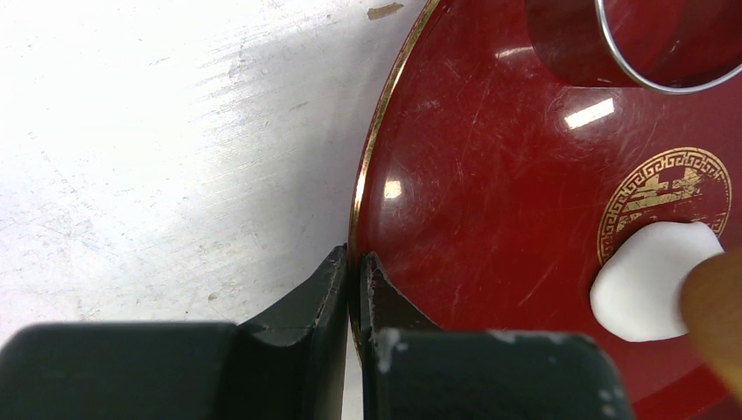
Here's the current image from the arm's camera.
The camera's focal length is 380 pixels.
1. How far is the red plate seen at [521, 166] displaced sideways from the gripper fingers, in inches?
right: 2.6 in
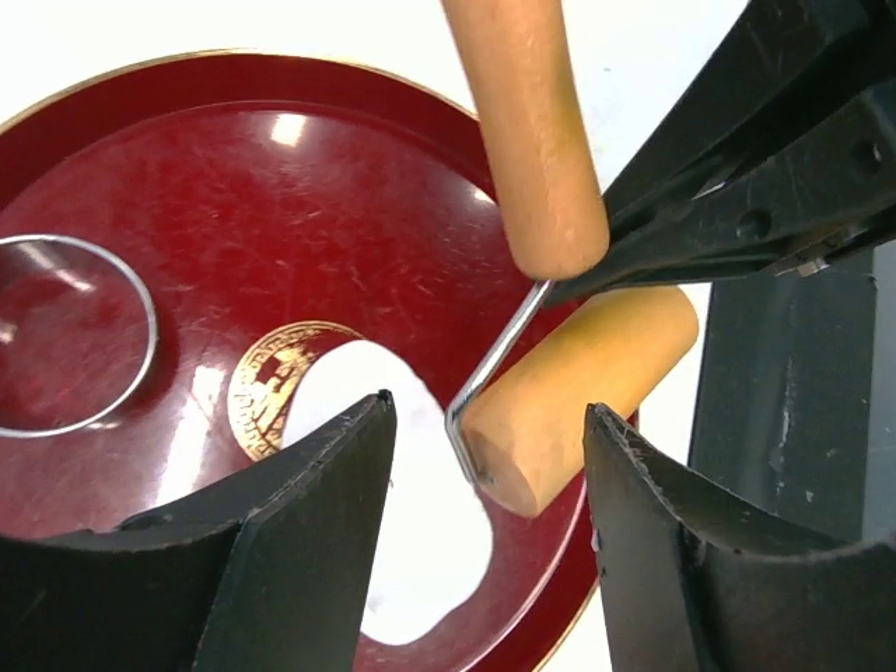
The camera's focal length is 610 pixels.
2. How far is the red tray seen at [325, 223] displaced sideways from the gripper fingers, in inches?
left: 3.2 in
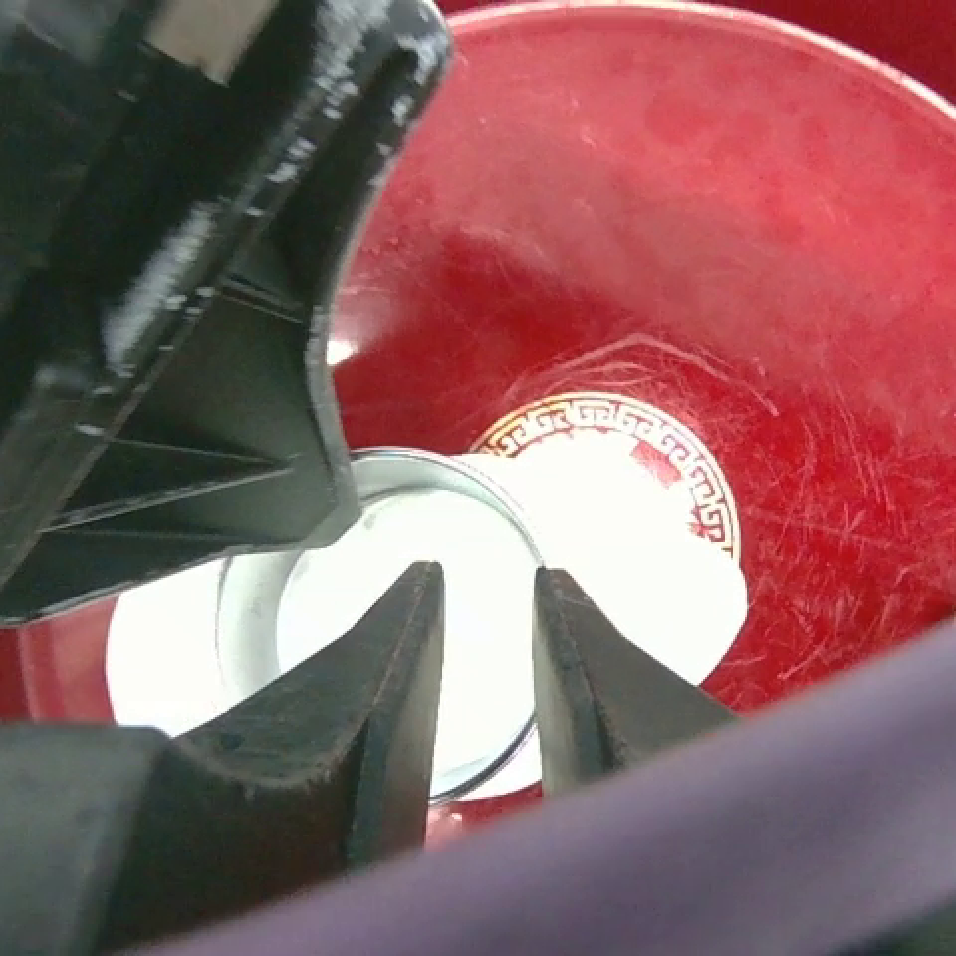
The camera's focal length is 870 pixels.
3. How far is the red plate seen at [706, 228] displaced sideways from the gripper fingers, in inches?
right: 2.1 in
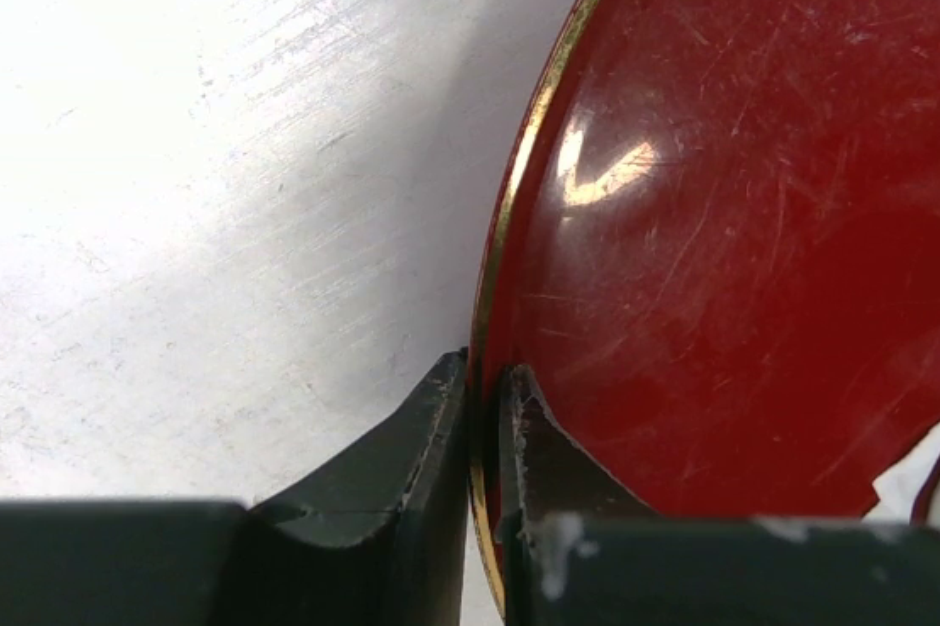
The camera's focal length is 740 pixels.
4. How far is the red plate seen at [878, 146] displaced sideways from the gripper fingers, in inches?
right: 2.9 in
